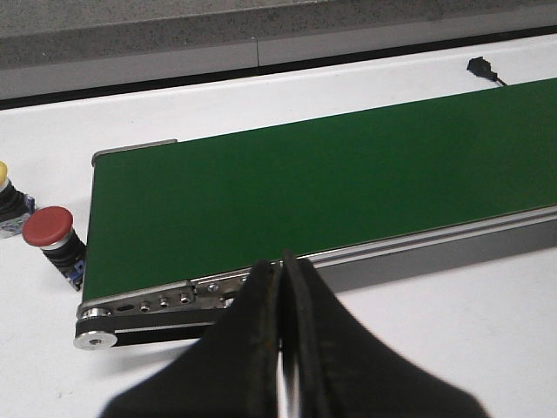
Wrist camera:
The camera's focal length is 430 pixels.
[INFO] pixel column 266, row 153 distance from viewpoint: 39 centimeters
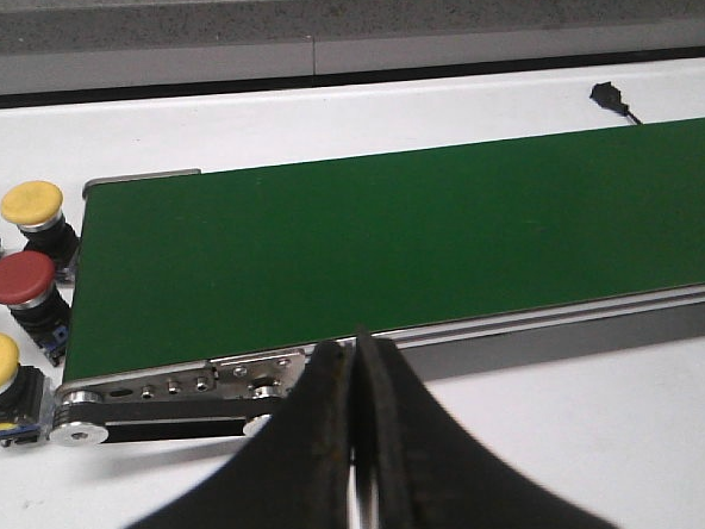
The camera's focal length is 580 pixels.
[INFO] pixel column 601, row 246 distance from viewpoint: 38 centimeters
